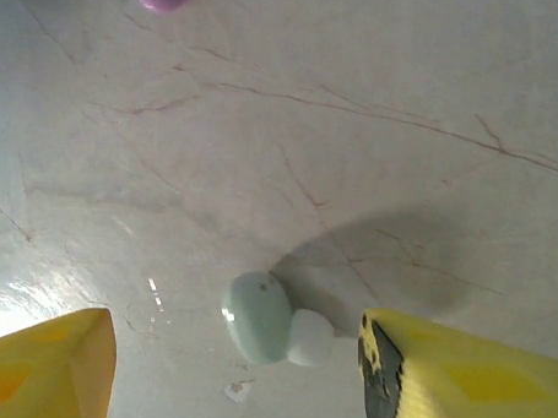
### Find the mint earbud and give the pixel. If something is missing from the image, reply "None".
<259, 316>

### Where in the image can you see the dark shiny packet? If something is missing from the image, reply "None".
None

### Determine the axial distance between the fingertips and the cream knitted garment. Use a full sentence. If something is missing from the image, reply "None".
None

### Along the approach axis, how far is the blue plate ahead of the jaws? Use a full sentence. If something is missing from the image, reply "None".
None

